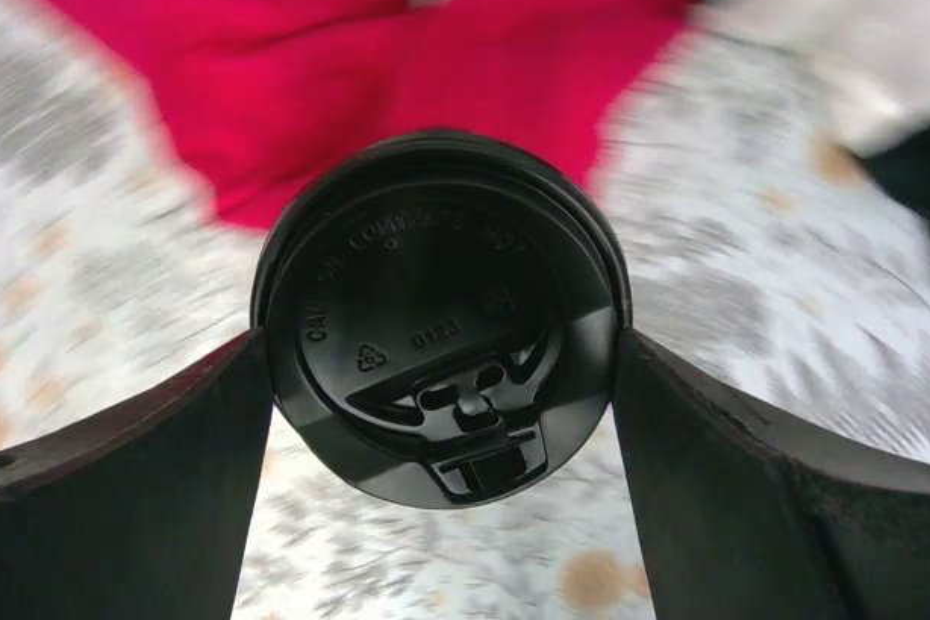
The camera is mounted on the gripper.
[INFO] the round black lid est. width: 8.3 centimetres
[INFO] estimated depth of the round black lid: 14.1 centimetres
